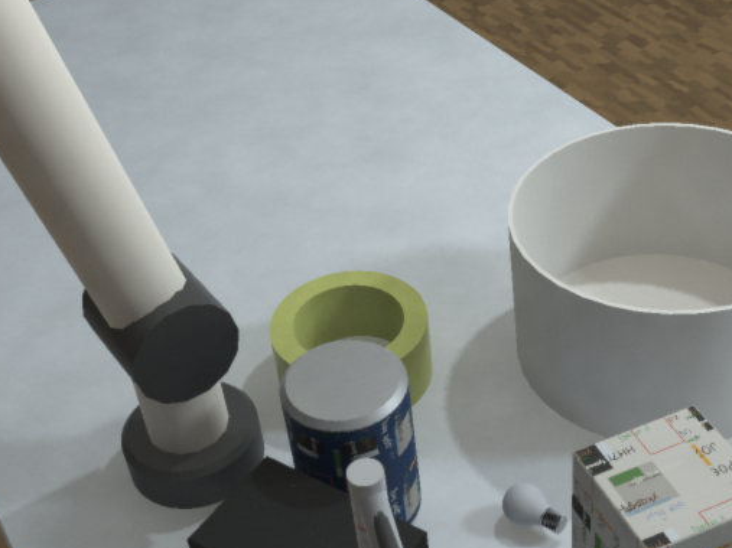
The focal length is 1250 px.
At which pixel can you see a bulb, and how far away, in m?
(530, 508), 0.739 m

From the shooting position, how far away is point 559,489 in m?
0.78

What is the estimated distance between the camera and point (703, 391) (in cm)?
76.0

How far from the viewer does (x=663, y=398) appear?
76.5cm

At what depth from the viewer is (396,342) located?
2.704 ft

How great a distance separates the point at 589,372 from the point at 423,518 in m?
0.14

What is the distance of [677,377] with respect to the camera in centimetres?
75.2

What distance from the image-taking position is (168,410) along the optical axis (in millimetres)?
759

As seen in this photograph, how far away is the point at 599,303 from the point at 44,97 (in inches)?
13.18

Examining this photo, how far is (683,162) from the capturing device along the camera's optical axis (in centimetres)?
88.2

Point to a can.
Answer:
[353, 418]

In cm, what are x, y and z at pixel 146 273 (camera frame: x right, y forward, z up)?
(-12.1, 69.3, 0.0)

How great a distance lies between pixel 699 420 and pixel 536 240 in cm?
27.1

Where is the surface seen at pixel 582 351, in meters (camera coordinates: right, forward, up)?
(0.132, 0.767, -0.047)

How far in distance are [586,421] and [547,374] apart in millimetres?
39

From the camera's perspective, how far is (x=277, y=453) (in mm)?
823
